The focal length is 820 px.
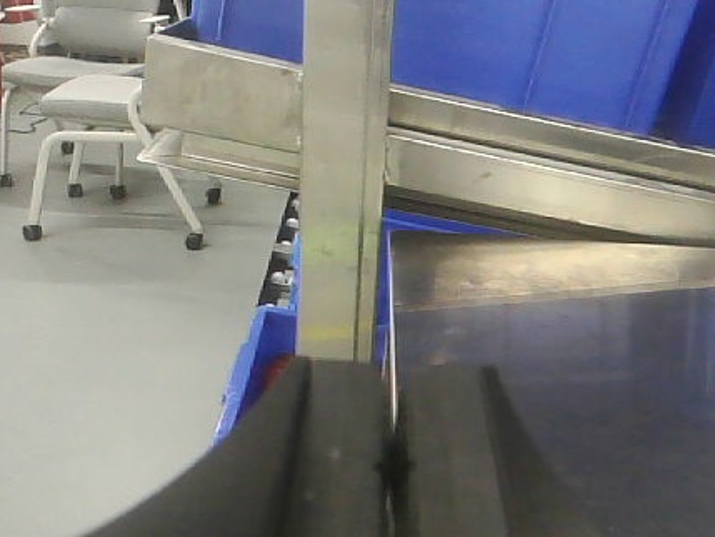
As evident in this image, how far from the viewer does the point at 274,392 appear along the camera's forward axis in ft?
0.355

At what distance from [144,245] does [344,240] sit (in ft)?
5.661

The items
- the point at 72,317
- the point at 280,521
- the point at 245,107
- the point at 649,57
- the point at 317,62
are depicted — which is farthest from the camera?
the point at 72,317

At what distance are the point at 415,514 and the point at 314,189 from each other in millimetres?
540

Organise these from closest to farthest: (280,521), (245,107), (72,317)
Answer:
1. (280,521)
2. (245,107)
3. (72,317)

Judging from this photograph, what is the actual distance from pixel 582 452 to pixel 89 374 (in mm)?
1441

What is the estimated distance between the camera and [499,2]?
72.5 centimetres

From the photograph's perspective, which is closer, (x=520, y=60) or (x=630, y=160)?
(x=630, y=160)

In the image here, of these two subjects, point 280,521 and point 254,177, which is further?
point 254,177

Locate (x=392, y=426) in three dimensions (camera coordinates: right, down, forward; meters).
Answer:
(0.004, 0.019, 0.102)

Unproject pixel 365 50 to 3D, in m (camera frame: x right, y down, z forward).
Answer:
(0.006, -0.155, 0.577)

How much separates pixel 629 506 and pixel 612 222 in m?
0.352

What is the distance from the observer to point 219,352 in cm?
176.1

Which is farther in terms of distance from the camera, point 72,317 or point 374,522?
point 72,317

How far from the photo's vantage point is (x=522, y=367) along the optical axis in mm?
431

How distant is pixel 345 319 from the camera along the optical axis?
2.152 feet

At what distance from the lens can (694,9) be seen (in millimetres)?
726

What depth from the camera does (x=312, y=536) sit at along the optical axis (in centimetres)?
8.2

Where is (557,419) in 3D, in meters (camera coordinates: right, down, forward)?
(0.093, 0.070, 0.386)

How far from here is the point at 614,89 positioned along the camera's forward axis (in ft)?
2.492

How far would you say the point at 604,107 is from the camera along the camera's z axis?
30.19 inches

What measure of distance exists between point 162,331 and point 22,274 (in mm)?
467

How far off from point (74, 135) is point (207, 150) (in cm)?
180.2
